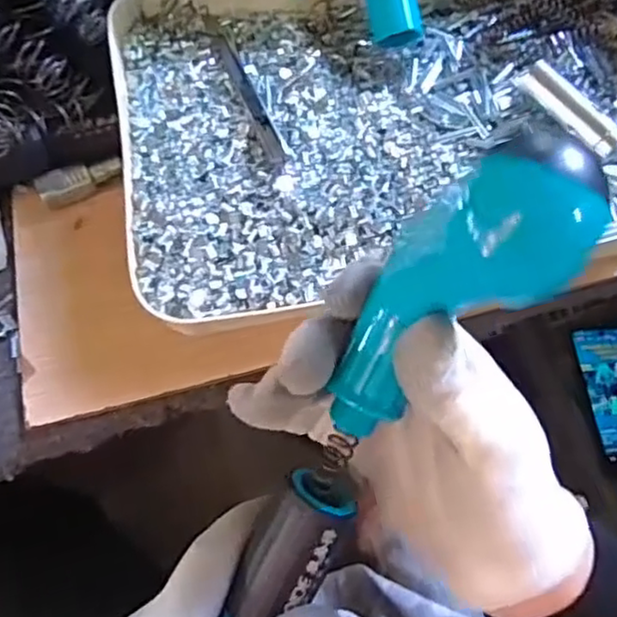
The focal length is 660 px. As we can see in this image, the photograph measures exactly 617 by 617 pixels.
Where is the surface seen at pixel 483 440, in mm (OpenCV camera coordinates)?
(61, 45, 226)

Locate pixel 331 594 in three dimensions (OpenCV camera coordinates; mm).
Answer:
(20, 231, 547)

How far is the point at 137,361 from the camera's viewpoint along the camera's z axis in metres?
0.38

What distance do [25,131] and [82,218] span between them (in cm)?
6.0

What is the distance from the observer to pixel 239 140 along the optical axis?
37.7cm

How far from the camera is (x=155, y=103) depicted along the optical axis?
392 millimetres

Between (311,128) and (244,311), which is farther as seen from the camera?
(311,128)

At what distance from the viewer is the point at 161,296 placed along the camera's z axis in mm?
342

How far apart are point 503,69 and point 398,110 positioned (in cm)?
7.9

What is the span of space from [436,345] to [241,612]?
0.14 metres

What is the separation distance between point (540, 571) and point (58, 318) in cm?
29.4

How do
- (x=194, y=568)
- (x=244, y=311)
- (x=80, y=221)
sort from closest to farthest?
(x=194, y=568)
(x=244, y=311)
(x=80, y=221)

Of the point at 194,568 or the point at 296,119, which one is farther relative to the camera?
the point at 296,119

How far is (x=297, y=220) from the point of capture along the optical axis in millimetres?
353

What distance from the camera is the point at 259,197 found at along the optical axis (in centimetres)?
35.9

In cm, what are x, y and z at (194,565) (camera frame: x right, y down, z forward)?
(-4.5, 10.2, 27.3)

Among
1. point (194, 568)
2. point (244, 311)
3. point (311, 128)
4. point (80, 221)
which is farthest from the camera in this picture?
point (80, 221)

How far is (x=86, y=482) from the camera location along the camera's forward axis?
77.9 cm

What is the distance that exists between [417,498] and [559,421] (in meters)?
0.52

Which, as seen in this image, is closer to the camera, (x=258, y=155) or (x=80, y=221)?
(x=258, y=155)

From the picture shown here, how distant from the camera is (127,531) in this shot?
813 mm

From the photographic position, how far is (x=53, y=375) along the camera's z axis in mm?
377

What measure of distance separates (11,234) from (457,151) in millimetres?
280
